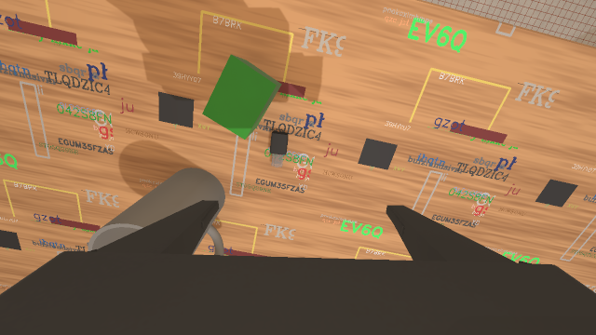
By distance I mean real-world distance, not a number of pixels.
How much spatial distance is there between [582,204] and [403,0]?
1.043 ft

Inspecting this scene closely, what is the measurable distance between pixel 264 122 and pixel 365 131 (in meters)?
0.11

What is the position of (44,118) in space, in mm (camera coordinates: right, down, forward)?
(-268, -52, 236)

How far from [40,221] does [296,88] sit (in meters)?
0.36

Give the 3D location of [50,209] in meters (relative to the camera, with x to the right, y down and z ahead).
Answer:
(-0.307, 0.053, 0.277)

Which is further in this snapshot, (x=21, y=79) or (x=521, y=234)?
(x=521, y=234)

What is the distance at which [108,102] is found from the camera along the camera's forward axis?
22.9cm

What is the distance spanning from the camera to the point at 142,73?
21.9 centimetres

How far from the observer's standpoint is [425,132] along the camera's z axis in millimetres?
236

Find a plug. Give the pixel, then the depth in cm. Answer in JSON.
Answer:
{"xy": [278, 147], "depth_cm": 23.2}

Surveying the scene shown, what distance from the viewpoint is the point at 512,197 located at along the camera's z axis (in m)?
0.26

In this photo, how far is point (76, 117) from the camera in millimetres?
235

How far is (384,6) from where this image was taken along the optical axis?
196 millimetres

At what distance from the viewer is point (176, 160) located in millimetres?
251

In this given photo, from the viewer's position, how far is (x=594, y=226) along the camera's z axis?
0.904ft

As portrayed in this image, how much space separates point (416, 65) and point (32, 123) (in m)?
0.40

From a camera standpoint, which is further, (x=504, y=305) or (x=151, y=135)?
(x=151, y=135)

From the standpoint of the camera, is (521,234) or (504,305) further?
(521,234)

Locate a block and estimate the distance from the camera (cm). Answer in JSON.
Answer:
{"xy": [241, 97], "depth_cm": 17.6}
